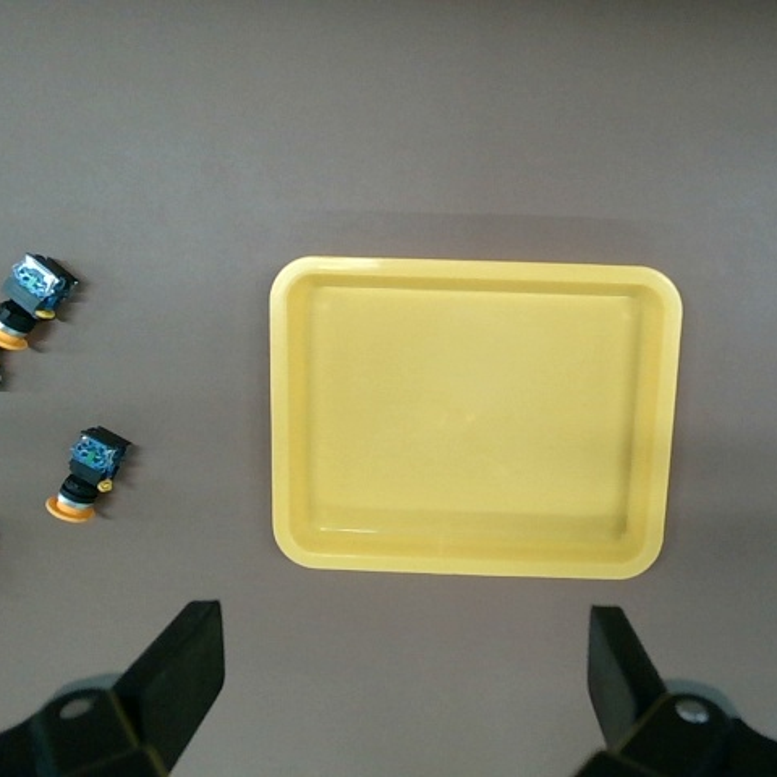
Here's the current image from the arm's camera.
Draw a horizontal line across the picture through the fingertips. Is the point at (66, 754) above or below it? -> below
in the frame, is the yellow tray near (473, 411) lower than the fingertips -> no
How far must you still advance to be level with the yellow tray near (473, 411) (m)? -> 0.388 metres
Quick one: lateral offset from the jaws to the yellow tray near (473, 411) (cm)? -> 3.1 centimetres to the right
